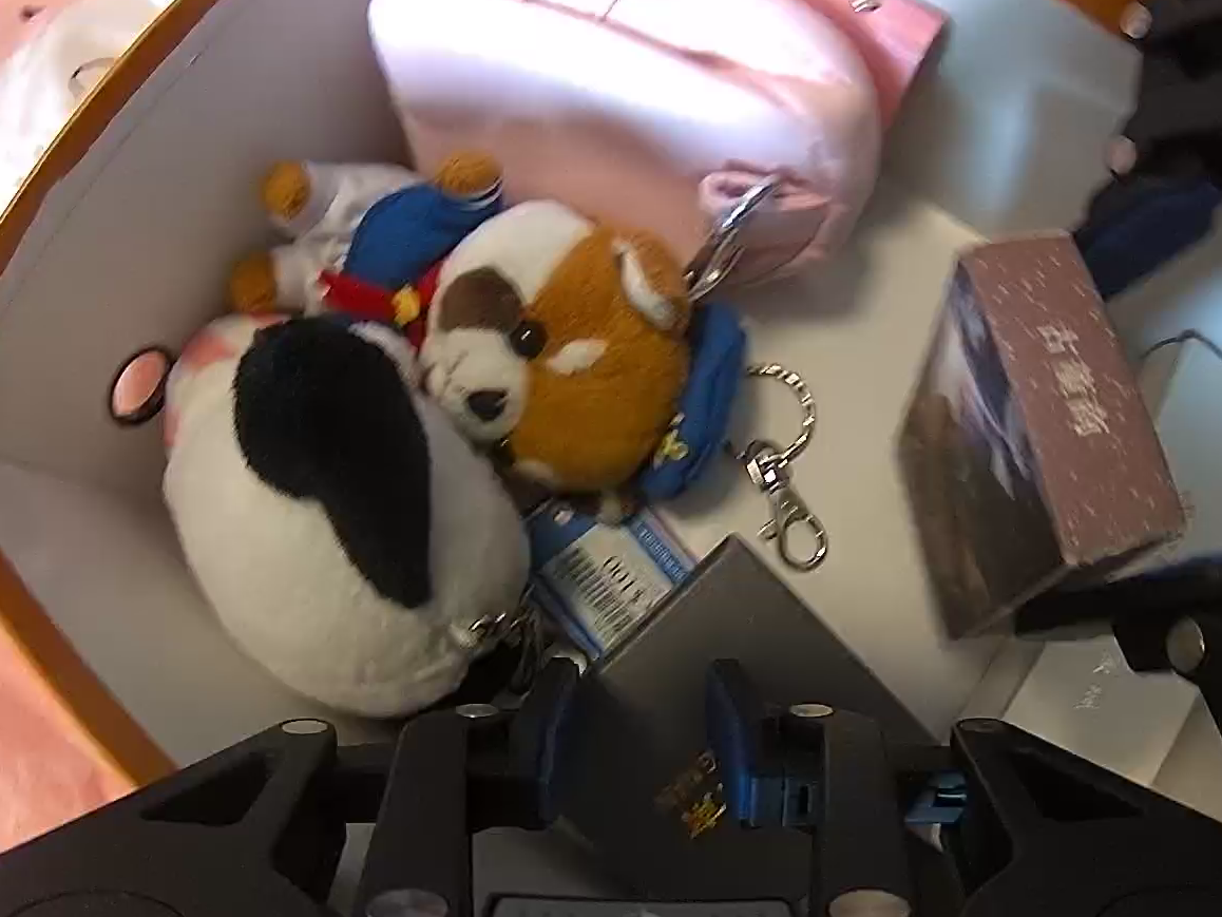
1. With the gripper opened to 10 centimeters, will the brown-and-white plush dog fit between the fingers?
Yes
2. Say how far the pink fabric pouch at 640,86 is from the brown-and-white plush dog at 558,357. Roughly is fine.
6 centimeters
